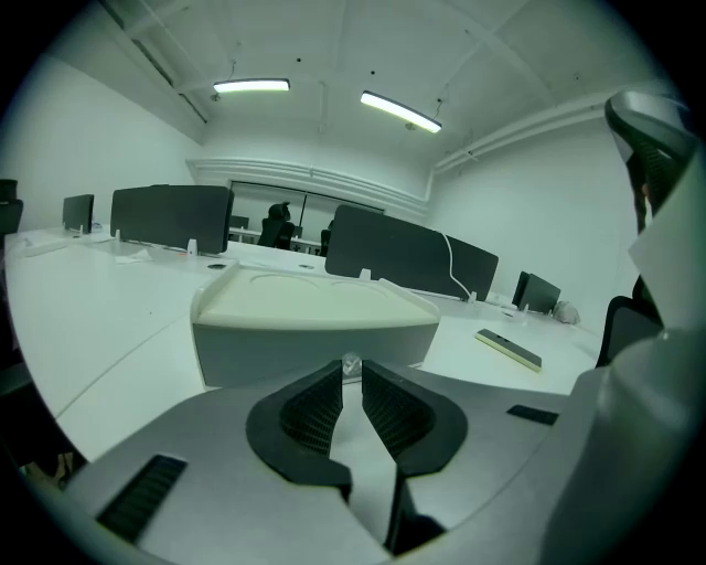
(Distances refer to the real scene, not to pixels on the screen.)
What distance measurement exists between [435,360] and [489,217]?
2725mm

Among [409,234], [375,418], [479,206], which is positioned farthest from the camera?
[479,206]

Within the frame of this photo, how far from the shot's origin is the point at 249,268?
0.19 metres

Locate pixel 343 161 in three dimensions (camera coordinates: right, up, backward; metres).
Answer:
(-0.193, 2.361, -2.867)

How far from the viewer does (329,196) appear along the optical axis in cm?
355.5

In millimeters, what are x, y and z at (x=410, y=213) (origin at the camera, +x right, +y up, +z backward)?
(1262, 1490, -3400)

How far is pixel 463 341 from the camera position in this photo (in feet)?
0.97

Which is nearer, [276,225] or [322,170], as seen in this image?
[276,225]

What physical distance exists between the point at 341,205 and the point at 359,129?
358.5cm

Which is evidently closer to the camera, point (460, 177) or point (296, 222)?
point (460, 177)

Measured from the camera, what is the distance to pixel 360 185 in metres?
3.03

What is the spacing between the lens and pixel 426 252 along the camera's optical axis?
59.5 cm

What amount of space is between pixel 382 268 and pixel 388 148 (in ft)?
11.79

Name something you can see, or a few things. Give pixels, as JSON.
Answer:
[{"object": "small clear knob", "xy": [351, 363]}]

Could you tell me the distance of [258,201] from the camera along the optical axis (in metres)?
3.25

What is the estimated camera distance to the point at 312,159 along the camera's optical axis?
2.77 m

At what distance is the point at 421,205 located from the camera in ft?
10.68

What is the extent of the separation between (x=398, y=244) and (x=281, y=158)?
11.295 feet
